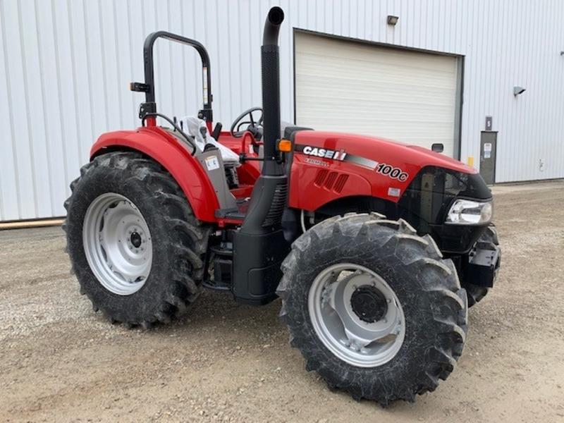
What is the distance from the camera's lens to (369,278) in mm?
2535

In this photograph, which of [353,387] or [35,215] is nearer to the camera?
[353,387]

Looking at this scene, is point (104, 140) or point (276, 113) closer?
point (276, 113)

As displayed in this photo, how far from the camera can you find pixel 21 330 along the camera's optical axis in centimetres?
338

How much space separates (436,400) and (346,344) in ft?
1.75

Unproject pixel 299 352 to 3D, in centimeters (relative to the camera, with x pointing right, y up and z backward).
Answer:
(11, -86, -303)

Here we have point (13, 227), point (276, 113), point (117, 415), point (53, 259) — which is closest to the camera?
point (117, 415)

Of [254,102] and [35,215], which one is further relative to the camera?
[254,102]

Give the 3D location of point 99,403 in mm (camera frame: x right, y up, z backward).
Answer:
(-917, -963, -2479)

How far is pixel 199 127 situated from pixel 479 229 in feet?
6.50

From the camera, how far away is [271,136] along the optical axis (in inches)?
116

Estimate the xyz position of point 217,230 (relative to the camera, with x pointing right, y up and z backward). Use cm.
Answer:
(-43, -12, -330)

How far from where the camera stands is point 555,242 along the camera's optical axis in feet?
20.4

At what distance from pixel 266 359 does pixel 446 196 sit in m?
1.41

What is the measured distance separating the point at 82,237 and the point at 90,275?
10.9 inches

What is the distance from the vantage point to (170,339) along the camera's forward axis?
3236 mm

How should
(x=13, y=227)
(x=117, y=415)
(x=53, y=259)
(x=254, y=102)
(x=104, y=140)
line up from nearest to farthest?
(x=117, y=415), (x=104, y=140), (x=53, y=259), (x=13, y=227), (x=254, y=102)

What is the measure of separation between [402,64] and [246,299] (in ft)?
33.8

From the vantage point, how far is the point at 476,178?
2707 millimetres

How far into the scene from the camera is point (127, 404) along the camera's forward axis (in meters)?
2.47

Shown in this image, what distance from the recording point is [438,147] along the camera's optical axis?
321 centimetres

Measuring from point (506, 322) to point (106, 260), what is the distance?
9.65ft

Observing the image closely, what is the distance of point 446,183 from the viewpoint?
267 cm
